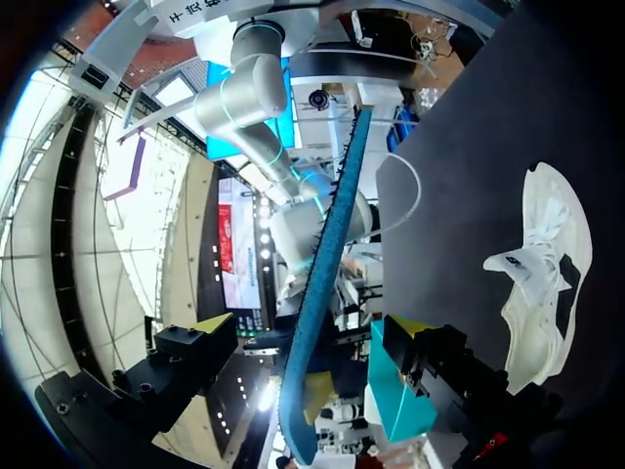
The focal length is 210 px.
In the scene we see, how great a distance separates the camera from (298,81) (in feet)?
4.70

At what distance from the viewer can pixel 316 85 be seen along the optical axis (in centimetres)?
259.6

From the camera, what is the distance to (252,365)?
608.3 centimetres

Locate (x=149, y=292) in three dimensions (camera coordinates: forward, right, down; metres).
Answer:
(4.133, -4.261, 1.405)

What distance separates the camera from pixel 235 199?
6.17m

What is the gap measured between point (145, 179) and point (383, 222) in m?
5.10

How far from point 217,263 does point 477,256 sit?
6917 mm

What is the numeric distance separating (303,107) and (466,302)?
384.9 centimetres

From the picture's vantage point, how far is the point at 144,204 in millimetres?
3691

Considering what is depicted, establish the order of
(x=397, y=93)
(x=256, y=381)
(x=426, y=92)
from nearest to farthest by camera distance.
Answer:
1. (x=426, y=92)
2. (x=397, y=93)
3. (x=256, y=381)

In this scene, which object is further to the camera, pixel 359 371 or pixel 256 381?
pixel 256 381

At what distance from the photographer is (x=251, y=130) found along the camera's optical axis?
0.38 metres

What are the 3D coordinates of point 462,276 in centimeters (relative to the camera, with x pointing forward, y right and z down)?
(37.0, 34.3, 8.2)

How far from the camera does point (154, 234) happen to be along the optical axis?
4.22 metres

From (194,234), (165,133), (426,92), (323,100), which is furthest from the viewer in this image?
(194,234)

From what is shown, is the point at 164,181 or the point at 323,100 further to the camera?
the point at 164,181

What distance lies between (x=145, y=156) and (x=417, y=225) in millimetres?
5184

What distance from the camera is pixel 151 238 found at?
4.15 metres

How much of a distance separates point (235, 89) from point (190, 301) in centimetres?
616.7

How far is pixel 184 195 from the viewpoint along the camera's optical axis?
498.5 centimetres

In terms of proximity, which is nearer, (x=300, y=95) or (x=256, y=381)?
(x=300, y=95)

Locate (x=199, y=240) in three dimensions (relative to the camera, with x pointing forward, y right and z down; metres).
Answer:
(5.549, -3.305, 0.035)

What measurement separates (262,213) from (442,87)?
19.134 ft
